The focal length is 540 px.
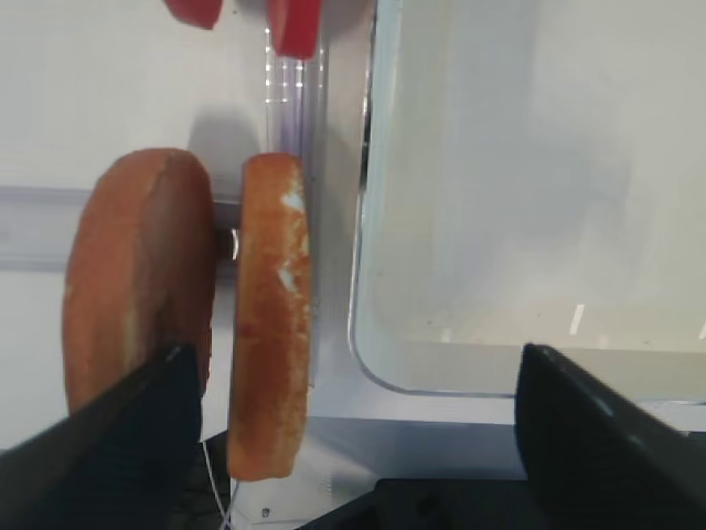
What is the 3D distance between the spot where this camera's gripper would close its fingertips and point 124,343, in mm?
53

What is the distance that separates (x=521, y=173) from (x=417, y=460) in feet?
1.34

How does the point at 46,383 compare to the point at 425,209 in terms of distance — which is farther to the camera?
the point at 46,383

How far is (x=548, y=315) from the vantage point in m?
0.24

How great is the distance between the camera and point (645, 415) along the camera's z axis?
0.09 meters

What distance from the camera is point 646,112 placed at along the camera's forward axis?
0.667 feet

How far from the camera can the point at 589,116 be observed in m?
0.20

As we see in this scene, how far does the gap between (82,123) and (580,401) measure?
18.8 centimetres

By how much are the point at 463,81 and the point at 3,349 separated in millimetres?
219

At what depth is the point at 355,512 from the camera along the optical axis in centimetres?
45.7

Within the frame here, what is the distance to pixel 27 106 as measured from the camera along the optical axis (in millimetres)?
196

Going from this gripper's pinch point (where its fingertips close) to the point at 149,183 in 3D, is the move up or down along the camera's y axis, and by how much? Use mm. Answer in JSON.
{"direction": "up", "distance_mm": 42}

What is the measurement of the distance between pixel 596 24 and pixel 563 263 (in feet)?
0.30

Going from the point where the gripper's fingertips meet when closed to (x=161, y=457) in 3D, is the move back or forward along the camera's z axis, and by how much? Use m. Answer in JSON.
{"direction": "back", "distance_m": 0.024}

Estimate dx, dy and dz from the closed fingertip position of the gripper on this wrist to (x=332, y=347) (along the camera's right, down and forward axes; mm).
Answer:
(-11, 20, 119)

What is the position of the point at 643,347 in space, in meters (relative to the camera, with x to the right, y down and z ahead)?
(0.129, 0.048, 0.243)

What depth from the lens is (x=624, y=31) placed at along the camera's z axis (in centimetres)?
19.3

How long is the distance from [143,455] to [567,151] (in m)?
0.18

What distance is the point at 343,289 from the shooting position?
229 mm

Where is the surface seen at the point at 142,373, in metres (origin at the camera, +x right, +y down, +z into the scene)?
(-0.039, 0.025, 0.101)

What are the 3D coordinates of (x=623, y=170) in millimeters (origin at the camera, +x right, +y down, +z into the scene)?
(105, -27, 211)

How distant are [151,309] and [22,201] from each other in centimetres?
11.4

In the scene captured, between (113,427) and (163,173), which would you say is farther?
(163,173)

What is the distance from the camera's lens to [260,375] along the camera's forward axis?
124 millimetres

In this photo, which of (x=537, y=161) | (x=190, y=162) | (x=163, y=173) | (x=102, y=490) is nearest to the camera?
(x=102, y=490)

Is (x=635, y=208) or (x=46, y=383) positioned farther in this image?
(x=46, y=383)

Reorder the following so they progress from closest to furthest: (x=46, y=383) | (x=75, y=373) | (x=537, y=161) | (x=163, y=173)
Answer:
(x=75, y=373)
(x=163, y=173)
(x=537, y=161)
(x=46, y=383)
